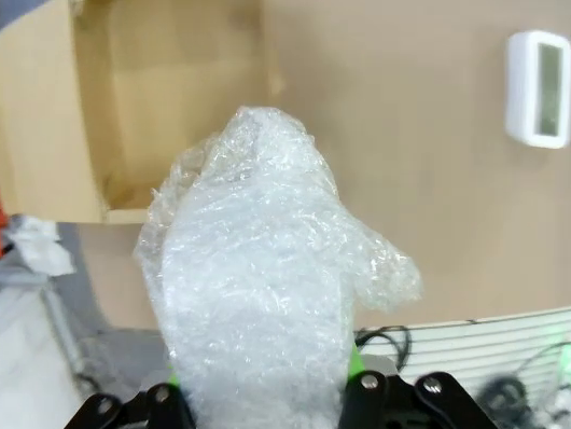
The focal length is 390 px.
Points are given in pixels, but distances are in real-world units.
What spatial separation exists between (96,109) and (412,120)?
34.8 centimetres

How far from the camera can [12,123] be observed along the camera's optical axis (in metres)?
0.375

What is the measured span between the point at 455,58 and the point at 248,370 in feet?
1.410

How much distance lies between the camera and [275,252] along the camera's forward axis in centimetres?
9.7

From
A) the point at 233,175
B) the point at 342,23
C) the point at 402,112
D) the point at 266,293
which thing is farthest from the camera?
the point at 402,112

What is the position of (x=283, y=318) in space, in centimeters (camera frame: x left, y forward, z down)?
(0.0, 9.5, 2.6)

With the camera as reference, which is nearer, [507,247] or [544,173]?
[544,173]

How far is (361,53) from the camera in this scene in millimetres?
403

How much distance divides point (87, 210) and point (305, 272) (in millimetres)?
346

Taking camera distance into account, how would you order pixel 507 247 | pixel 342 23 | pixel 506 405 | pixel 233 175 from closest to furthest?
pixel 233 175
pixel 342 23
pixel 507 247
pixel 506 405

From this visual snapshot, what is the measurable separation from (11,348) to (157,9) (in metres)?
1.480

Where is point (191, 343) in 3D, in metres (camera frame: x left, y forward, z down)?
(0.024, 0.096, 0.034)

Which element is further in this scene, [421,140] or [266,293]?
[421,140]

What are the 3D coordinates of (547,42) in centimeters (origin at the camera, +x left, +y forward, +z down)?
(-30.2, 34.7, -19.8)

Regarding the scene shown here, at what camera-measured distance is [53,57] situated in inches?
12.58

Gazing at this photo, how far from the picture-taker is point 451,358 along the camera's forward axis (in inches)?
27.99

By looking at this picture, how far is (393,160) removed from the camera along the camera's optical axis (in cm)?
44.3

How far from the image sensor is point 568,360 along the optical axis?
70.7 centimetres

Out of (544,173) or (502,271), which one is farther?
(502,271)

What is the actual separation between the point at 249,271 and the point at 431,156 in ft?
1.311

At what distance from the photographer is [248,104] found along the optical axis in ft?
1.371

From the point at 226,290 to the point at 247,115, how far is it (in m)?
0.073

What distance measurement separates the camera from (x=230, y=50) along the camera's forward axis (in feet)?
1.305
